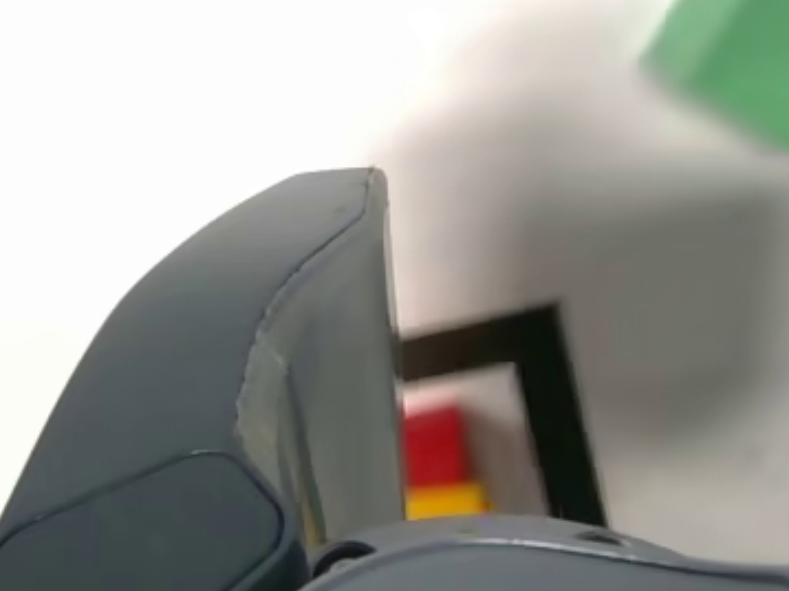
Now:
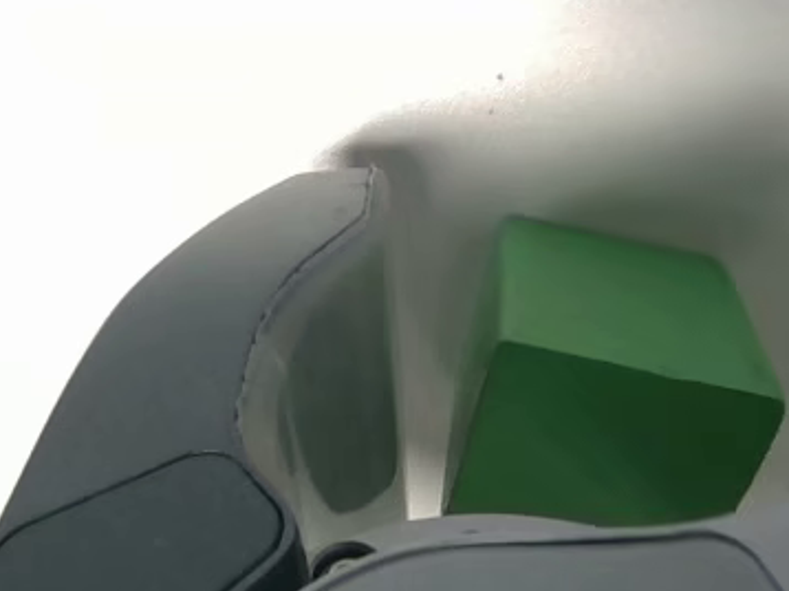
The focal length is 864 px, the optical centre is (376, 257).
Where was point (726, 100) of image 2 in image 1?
out of view
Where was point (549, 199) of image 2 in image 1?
out of view
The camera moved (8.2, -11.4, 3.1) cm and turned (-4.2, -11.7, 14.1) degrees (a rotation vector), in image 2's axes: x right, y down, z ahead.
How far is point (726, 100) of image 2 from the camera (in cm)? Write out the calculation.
Same point in image 1: out of view, so can't triangulate
Depth by eye ≈ 13.3 cm
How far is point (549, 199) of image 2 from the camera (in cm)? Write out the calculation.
Same point in image 1: out of view, so can't triangulate
Depth by eye ≈ 14.4 cm
